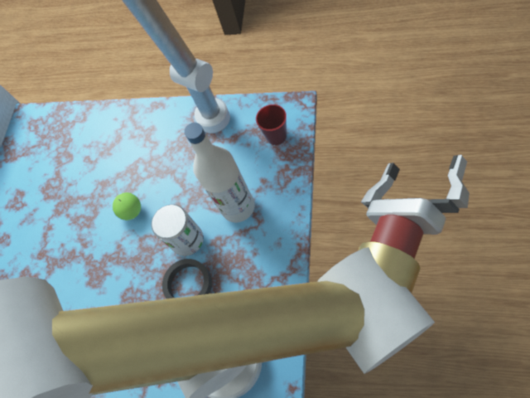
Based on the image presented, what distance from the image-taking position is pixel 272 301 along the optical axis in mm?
483

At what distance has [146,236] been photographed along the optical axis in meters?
1.00

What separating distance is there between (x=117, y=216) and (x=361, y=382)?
979mm

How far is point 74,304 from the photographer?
96.7 cm

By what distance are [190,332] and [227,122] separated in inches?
27.95

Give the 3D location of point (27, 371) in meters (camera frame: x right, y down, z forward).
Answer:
(-0.188, 0.137, 0.365)

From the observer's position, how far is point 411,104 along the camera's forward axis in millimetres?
1888

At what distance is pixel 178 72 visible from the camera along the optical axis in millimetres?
911

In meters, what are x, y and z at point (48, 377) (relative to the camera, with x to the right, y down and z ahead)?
(-0.174, 0.143, 0.370)

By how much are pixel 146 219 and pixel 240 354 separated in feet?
2.04

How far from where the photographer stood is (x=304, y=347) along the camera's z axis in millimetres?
487

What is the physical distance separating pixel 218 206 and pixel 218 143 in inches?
8.43

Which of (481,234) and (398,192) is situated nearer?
(481,234)

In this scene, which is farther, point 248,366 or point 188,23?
point 188,23

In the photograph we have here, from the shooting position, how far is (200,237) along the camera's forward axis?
0.95 m

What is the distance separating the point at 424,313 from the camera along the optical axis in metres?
0.52
